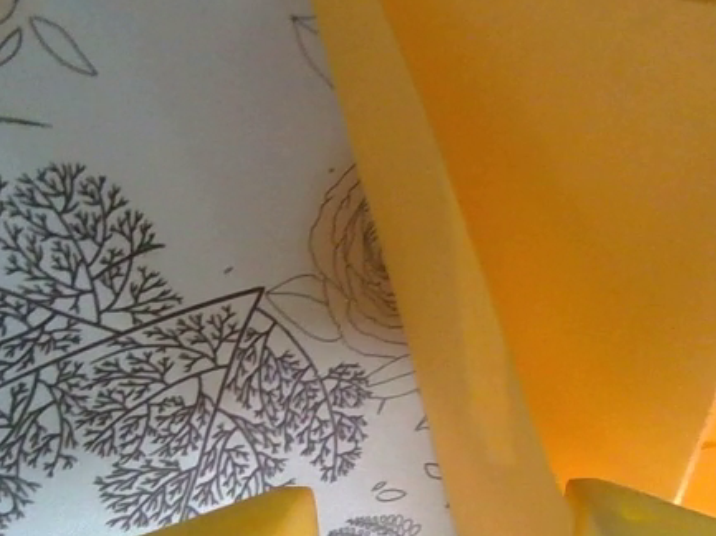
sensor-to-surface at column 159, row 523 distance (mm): 115
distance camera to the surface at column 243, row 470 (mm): 118
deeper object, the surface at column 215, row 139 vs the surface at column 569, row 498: surface at column 215, row 139
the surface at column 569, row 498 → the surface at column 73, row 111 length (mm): 92
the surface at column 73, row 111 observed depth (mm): 102
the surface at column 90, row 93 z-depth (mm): 102
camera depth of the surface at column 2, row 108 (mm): 99
